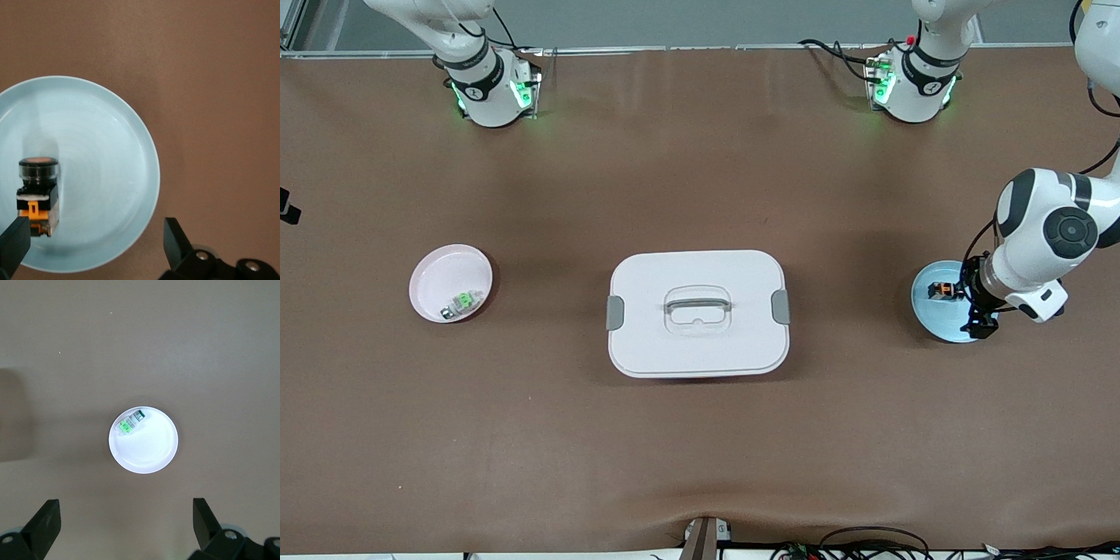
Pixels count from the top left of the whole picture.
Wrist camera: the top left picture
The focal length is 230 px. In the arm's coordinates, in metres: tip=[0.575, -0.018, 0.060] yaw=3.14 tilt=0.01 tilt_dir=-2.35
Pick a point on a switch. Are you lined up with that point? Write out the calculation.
Switch: pixel (38, 189)
Where the gripper would land: (100, 200)
Error right in the picture ~ -0.051 m
Error up in the picture ~ 0.022 m
Picture right, in the arm's axes = (cos(yaw), sin(yaw)) = (cos(3.14), sin(3.14)) = (-1.000, 0.002)
Picture up, in the arm's axes = (-sin(yaw), cos(yaw)) = (-0.002, -1.000)
Move = error right * picture right + error up * picture up = -0.051 * (-1.000, 0.002) + 0.022 * (-0.002, -1.000) = (0.051, -0.022) m
Target = tip + move = (0.575, -0.018) + (0.051, -0.022) = (0.626, -0.040) m
Distance to move = sqrt(0.051**2 + (-0.022)**2) = 0.056 m
Lined up (within 0.02 m)? 0.056 >= 0.02, so no
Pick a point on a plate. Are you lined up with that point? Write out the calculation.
Plate: pixel (97, 147)
Where the gripper would land: (100, 200)
Error right in the picture ~ -0.002 m
Error up in the picture ~ 0.054 m
Picture right, in the arm's axes = (cos(yaw), sin(yaw)) = (cos(3.14), sin(3.14)) = (-1.000, 0.002)
Picture up, in the arm's axes = (-sin(yaw), cos(yaw)) = (-0.002, -1.000)
Move = error right * picture right + error up * picture up = -0.002 * (-1.000, 0.002) + 0.054 * (-0.002, -1.000) = (0.002, -0.054) m
Target = tip + move = (0.575, -0.018) + (0.002, -0.054) = (0.577, -0.072) m
Distance to move = sqrt(0.002**2 + (-0.054)**2) = 0.054 m
Lined up (within 0.02 m)? 0.054 >= 0.02, so no
